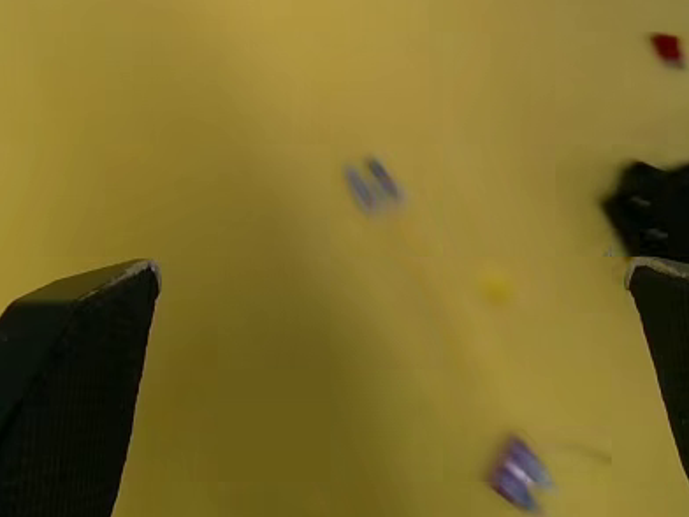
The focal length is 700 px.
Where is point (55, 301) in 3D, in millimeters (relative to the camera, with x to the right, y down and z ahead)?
(-32, 5, 75)

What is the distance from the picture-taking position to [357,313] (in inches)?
8.87

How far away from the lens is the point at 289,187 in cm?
23.6

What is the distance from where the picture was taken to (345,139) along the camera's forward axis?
253 millimetres

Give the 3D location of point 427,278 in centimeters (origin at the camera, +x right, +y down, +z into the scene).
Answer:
(2.9, 0.6, 24.1)

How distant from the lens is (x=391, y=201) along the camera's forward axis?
248 mm

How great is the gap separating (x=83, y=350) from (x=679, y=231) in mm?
243

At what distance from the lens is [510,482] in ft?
0.717

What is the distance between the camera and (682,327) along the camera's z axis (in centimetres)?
9.0

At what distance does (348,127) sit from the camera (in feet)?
0.838

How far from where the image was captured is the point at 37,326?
0.232 ft

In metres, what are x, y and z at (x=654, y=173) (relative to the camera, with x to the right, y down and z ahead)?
(0.124, -0.034, 0.274)

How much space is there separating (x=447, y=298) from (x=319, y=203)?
0.055 meters

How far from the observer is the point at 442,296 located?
240 mm
